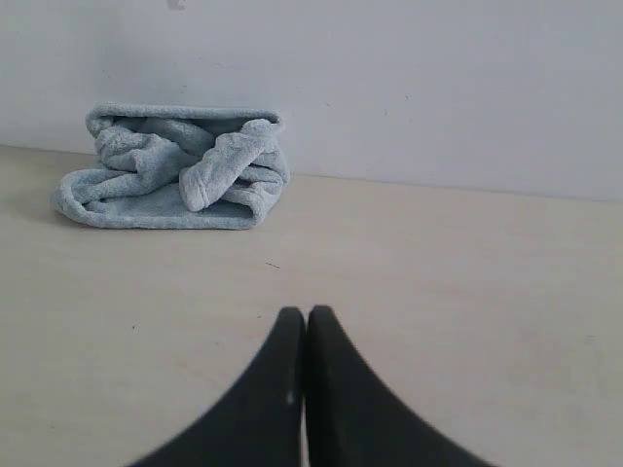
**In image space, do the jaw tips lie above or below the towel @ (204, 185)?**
below

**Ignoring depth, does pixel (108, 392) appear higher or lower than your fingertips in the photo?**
lower

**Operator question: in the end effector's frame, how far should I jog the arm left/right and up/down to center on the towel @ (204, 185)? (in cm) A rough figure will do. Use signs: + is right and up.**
-11, -9

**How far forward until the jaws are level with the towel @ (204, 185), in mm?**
426

